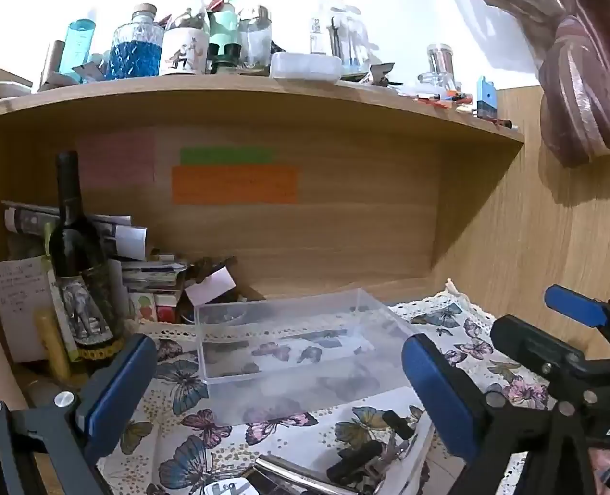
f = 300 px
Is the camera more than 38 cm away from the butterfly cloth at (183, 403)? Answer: No.
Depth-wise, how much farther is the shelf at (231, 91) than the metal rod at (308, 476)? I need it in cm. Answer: Roughly 3.6 cm.
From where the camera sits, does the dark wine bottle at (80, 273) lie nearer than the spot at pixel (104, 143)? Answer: Yes.
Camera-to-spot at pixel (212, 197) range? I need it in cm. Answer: Roughly 45.2 cm.
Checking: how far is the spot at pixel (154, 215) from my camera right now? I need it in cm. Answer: Roughly 42.8 cm.
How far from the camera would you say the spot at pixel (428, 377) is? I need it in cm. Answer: Roughly 8.6 cm.
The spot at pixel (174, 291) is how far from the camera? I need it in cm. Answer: Roughly 37.4 cm.
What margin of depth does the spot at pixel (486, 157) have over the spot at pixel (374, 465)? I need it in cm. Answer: Roughly 22.6 cm.
